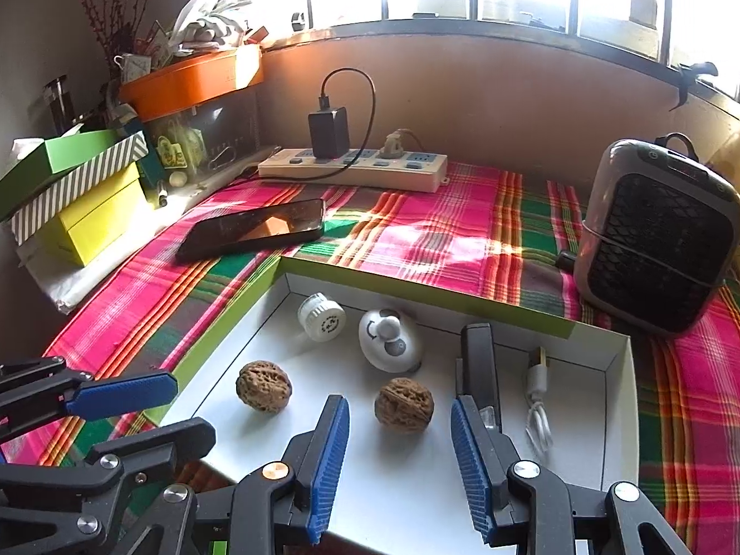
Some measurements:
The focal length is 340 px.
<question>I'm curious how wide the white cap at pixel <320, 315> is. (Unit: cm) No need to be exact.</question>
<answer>3 cm.</answer>
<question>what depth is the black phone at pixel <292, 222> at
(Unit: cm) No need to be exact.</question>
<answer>31 cm.</answer>
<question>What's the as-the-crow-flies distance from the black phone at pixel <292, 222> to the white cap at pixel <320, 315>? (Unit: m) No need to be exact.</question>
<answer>0.15 m.</answer>
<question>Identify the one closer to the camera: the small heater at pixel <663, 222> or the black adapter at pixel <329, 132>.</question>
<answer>The small heater.</answer>
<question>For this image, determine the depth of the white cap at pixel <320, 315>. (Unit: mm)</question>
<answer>203 mm.</answer>
